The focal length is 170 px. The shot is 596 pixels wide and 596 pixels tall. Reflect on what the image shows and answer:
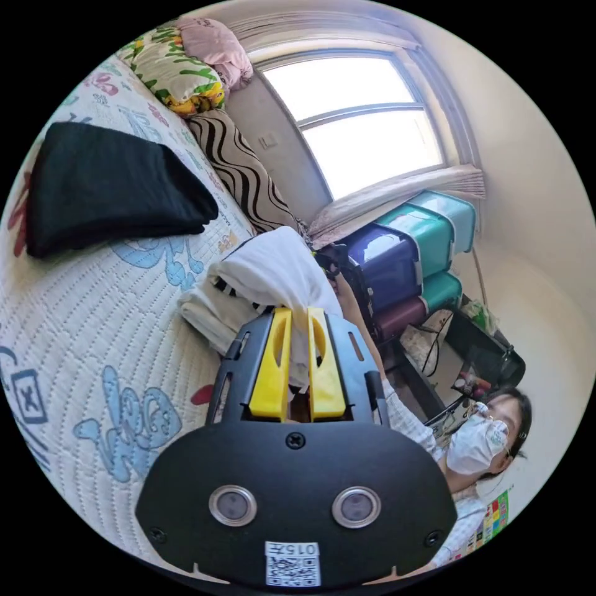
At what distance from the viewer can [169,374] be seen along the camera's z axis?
0.421ft

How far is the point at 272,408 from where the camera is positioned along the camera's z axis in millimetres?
60

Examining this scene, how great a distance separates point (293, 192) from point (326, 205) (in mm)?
264

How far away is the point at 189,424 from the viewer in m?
0.118

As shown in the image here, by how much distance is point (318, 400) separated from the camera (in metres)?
0.064

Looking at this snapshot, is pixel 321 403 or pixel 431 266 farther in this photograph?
pixel 431 266

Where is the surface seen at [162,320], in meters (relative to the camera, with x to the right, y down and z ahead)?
(-0.144, 0.017, 0.148)

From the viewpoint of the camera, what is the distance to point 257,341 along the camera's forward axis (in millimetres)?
91

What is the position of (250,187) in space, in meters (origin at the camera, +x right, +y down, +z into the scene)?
(-0.252, -0.590, 0.751)

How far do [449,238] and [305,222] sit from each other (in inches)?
37.60

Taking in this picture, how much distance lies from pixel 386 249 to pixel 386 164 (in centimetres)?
95.7

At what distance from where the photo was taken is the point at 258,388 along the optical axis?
0.222ft

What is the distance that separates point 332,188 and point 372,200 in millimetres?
330

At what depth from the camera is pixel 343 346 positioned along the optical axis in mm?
87

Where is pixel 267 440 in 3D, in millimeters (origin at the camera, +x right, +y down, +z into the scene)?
(-10, 43, 45)

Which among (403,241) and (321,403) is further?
(403,241)

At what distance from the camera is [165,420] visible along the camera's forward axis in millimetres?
99

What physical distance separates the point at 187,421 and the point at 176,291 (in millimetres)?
147

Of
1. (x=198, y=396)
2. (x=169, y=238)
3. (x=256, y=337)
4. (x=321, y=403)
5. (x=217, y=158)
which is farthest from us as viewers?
(x=217, y=158)

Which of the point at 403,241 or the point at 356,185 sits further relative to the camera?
the point at 356,185

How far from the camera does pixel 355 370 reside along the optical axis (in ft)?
0.245

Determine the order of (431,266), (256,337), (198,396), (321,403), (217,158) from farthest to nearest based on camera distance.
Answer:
(431,266), (217,158), (198,396), (256,337), (321,403)

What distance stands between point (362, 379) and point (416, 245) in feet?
3.052
